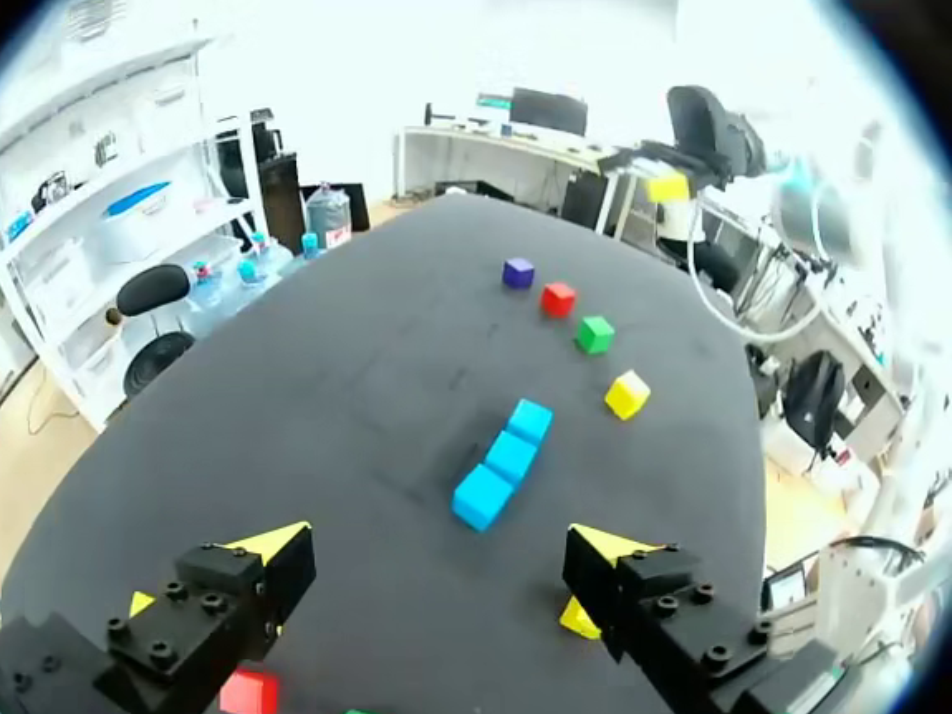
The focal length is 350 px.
What's the blue cube at column 482, row 494's width, in centimeters? Tell me briefly.
Just about 3.3 cm.
Estimate how far from the lens the green cube at column 596, row 332 is. (Unit: centimeters) Answer in a sentence.
That's 35.2 cm.
What depth would a depth sensor at the camera report for the blue cube at column 482, row 494, in centimeters? Tell me briefly.
22.8 cm or so.
